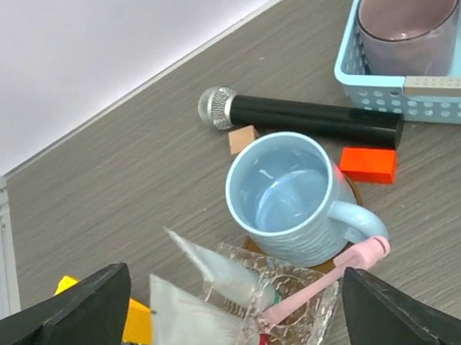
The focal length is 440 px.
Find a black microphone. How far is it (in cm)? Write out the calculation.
Pixel: (228, 109)
Edge pixels: (199, 104), (400, 135)
Apparent size = √((400 − 199)² + (135 − 104)²) = 203 px
Actual size ≈ 22.3 cm
Depth = focal length × actual size ÷ apparent size = 440 × 22.3 ÷ 203 = 48.3 cm
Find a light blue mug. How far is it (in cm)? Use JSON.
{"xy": [293, 207], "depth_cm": 42.4}
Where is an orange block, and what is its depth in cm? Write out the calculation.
Pixel: (368, 163)
Edge pixels: (367, 182), (368, 149)
Apparent size = √((368 − 367)² + (182 − 149)²) = 33 px
Actual size ≈ 3.2 cm
Depth = focal length × actual size ÷ apparent size = 440 × 3.2 ÷ 33 = 42.7 cm
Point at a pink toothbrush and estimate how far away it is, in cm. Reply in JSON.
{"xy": [365, 254], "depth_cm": 23.4}
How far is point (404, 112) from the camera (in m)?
0.429
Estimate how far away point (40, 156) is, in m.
0.650
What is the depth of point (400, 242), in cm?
40.5
